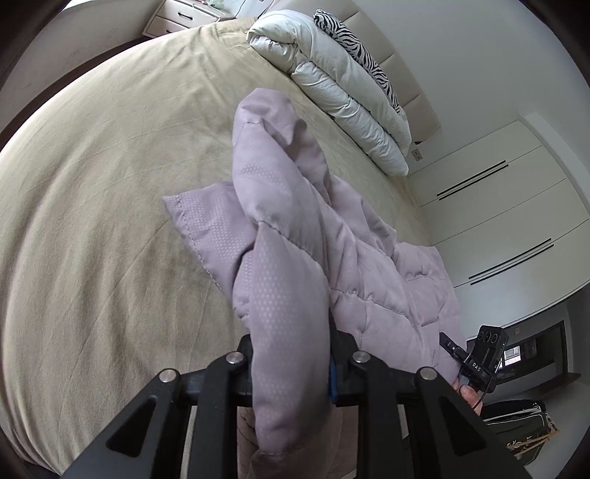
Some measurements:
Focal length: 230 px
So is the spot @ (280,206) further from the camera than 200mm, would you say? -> nope
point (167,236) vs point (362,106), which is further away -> point (362,106)
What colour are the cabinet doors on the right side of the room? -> White or off-white
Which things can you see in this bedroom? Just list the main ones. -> Bed, quilted lilac fabric, folded duvet, zebra-print pillow, drawers, cabinets, black grippers
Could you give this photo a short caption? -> Gripper lifting quilted fabric over a bed
